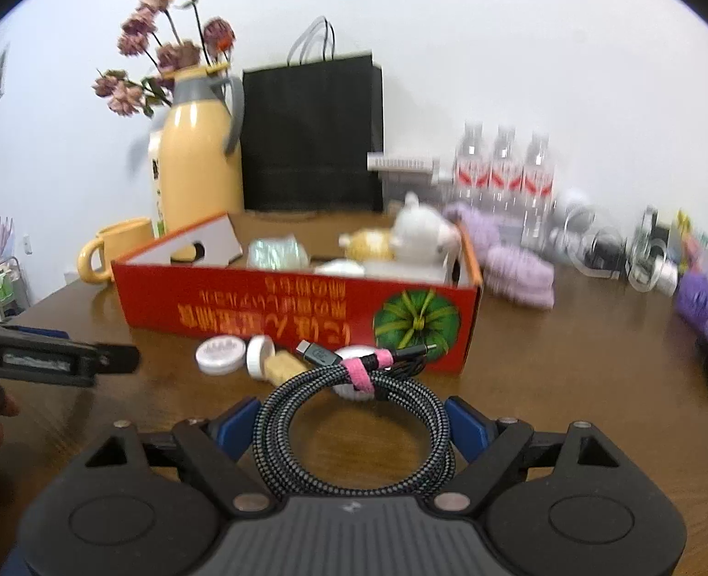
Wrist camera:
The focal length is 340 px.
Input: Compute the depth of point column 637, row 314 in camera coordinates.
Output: 345 mm
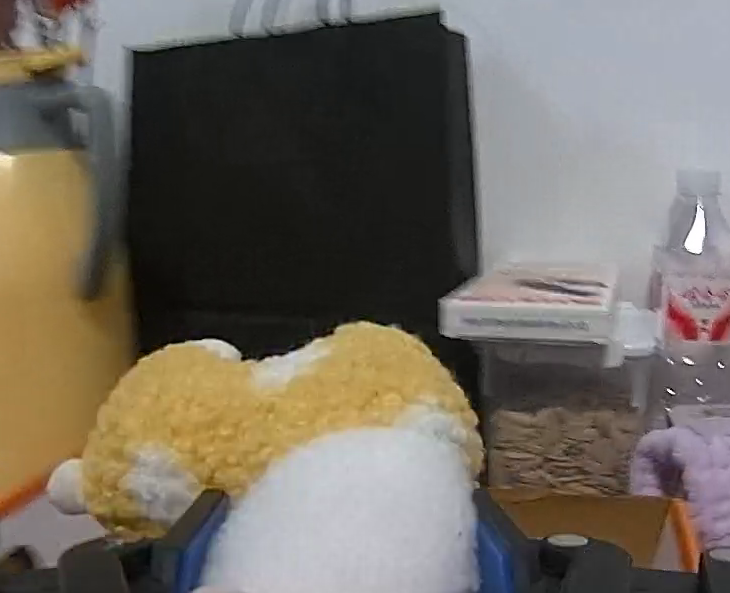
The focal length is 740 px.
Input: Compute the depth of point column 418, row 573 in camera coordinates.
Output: 106 mm
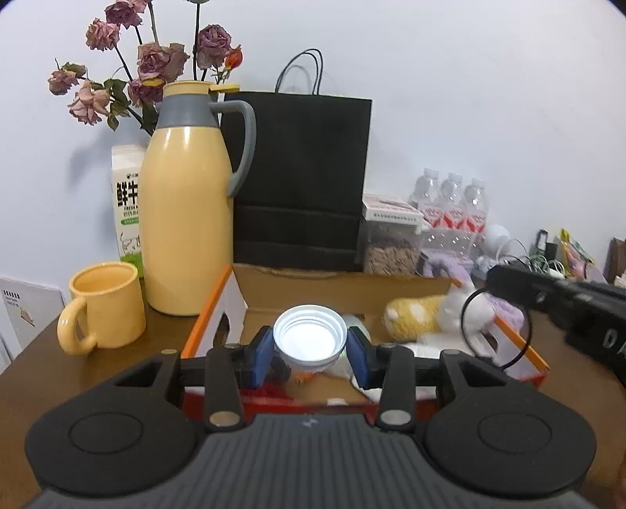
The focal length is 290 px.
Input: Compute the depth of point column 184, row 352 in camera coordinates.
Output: 203 mm
